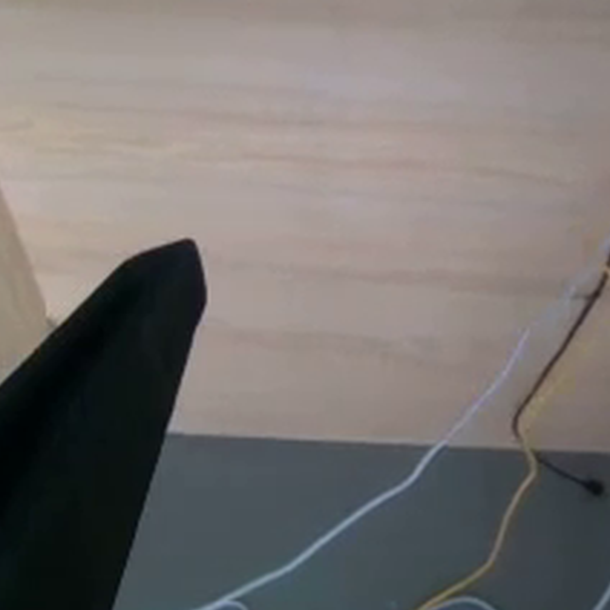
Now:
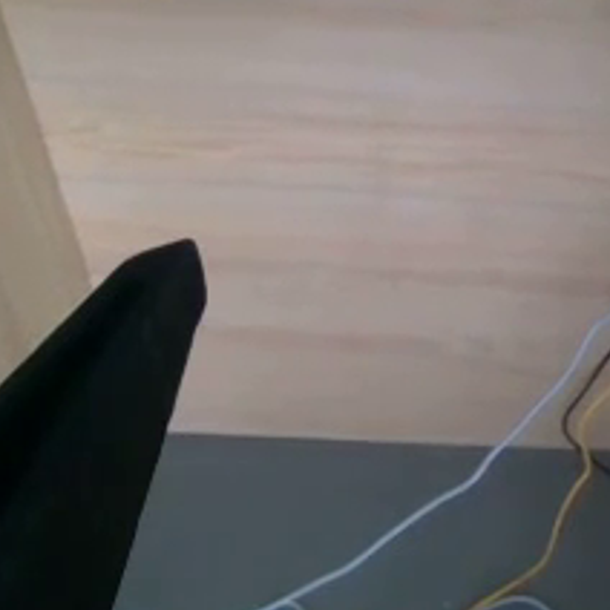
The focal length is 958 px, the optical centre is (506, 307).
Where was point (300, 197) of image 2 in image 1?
[238, 195]
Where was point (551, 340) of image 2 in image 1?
[496, 340]
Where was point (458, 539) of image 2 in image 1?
[406, 539]
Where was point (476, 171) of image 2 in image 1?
[412, 169]
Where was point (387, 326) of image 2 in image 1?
[331, 325]
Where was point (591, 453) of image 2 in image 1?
[535, 452]
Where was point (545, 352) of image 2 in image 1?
[491, 352]
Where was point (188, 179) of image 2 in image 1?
[124, 177]
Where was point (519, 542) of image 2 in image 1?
[466, 542]
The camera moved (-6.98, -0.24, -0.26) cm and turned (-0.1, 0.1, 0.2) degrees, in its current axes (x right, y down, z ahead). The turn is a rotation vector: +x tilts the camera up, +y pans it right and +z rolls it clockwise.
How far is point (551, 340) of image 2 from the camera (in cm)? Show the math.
Match in image 1: (496, 340)
Lens distortion: small
With the camera's turn undone = (496, 340) rotated by (0.1, -0.1, -0.2) degrees = (494, 338)
Disparity in x = 494 - 551 = -57 px
Pixels from centre = 494 - 506 = -12 px
Depth = (focal length · move right - pixels from centre · move ahead) / disparity = (958 · (-6.98) - (-12) · (-0.26)) / (-57) = (-6686.84 - 3.12) / (-57) = -6689.96 / (-57) = 117.4 cm
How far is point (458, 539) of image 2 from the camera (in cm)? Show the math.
Match in image 1: (406, 539)
Lens distortion: small
With the camera's turn undone = (406, 539) rotated by (0.1, -0.1, -0.2) degrees = (405, 538)
Disparity in x = 405 - 458 = -53 px
Pixels from centre = 405 - 506 = -101 px
Depth = (focal length · move right - pixels from centre · move ahead) / disparity = (958 · (-6.98) - (-101) · (-0.26)) / (-53) = (-6686.84 - 26.26) / (-53) = -6713.1 / (-53) = 126.7 cm
